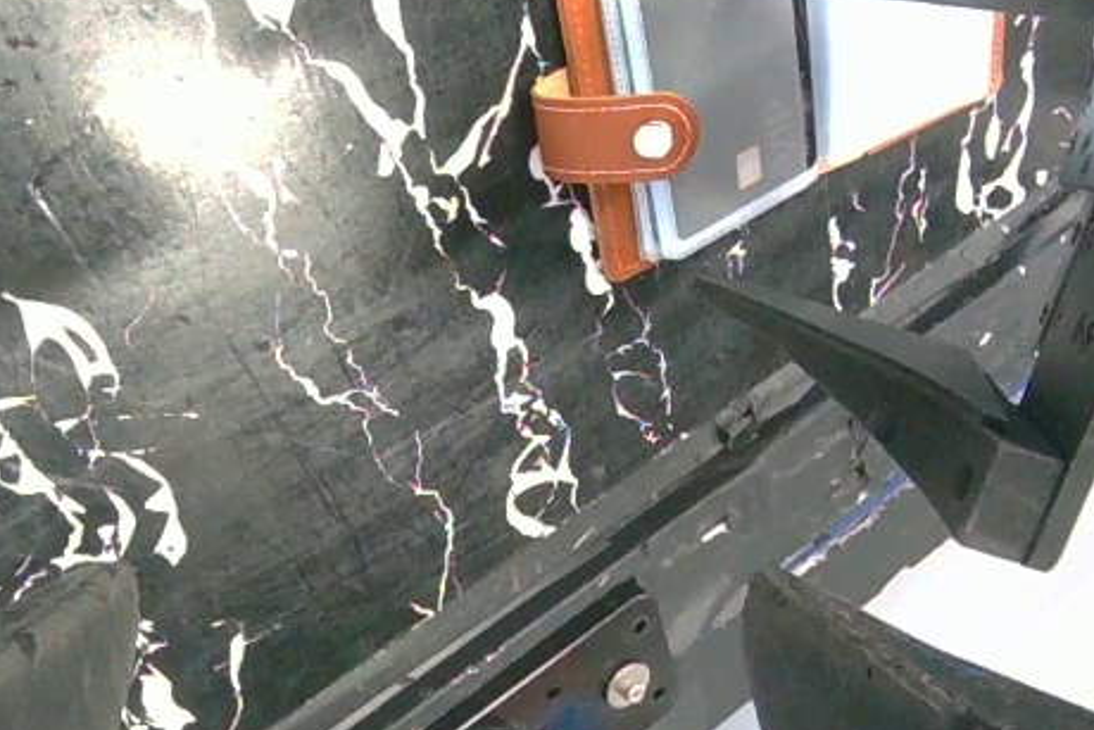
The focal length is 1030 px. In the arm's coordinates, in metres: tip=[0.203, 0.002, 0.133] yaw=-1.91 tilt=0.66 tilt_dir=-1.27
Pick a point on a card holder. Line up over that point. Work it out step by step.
Card holder: pixel (619, 139)
Where the gripper would land: (168, 337)
Offset right in the image ~ 0.104 m
Offset up in the image ~ 0.039 m
Image right, in the arm's axes = (cos(yaw), sin(yaw)) = (cos(-1.91), sin(-1.91)) = (-0.333, -0.943)
Image up, in the arm's axes = (-sin(yaw), cos(yaw)) = (0.943, -0.333)
Move = offset right * image right + offset up * image up = 0.104 * (-0.333, -0.943) + 0.039 * (0.943, -0.333) = (0.002, -0.111) m
Goal = tip + move = (0.203, 0.002) + (0.002, -0.111) = (0.205, -0.109) m
Distance to move = sqrt(0.002**2 + (-0.111)**2) = 0.111 m
Already lined up (within 0.02 m)? 0.111 >= 0.02, so no
